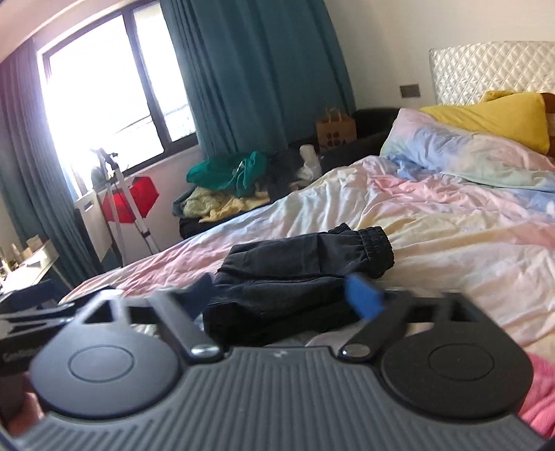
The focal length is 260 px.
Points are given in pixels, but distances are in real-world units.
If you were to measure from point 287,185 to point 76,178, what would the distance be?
174.9 centimetres

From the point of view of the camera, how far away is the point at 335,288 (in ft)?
1.301

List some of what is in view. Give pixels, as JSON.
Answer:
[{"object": "pink cloth", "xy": [541, 398]}]

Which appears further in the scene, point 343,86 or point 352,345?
point 343,86

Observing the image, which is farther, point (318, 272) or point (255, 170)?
point (255, 170)

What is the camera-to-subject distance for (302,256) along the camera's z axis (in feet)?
1.631

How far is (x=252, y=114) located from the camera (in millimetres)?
1808

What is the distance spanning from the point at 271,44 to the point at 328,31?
1.965ft

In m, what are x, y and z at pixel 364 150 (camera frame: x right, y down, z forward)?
(0.464, -0.385, 1.364)

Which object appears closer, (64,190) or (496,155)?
(496,155)

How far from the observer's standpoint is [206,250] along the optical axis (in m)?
0.747

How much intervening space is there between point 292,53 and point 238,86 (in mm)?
571

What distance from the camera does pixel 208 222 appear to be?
148.8cm

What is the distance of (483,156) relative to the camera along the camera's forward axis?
1.982ft

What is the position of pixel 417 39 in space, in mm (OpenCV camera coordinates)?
(854, -1132, 1162)

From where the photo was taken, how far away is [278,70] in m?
1.837

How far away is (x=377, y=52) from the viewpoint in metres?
1.562

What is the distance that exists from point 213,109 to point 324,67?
40.19 inches
